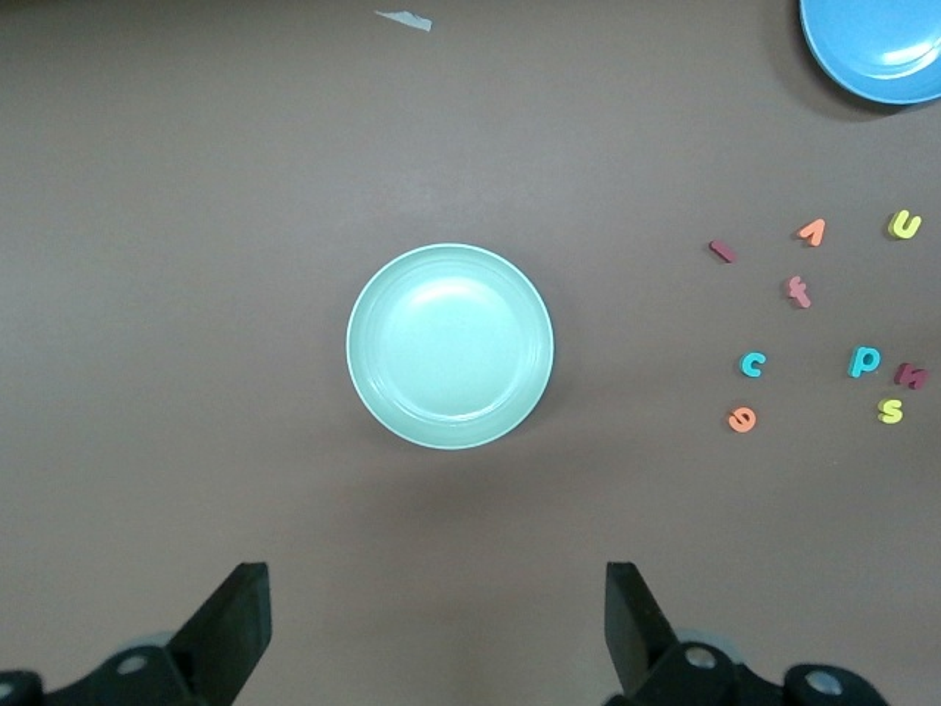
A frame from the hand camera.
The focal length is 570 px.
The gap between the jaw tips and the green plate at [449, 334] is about 40.3 centimetres.
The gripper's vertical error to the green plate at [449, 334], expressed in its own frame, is 5.2 centimetres up.
